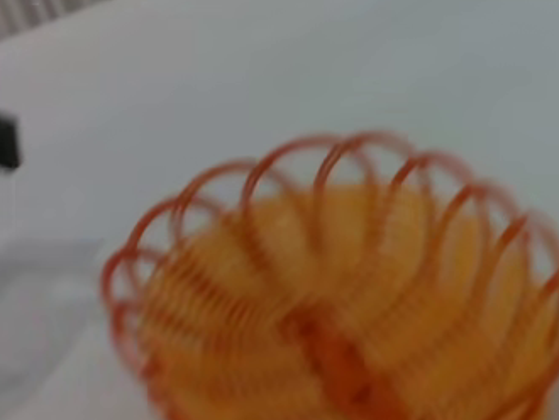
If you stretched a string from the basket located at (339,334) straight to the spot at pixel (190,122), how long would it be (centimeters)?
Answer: ~23.6 centimeters
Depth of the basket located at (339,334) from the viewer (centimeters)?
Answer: ~35.0 centimeters
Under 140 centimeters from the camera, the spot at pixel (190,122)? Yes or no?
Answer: yes
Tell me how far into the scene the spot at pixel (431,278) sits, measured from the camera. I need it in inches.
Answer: ~14.0 inches
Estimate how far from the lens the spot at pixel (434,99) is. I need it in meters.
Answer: ~0.507 meters
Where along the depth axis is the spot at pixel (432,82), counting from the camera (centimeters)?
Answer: ~52.4 centimeters
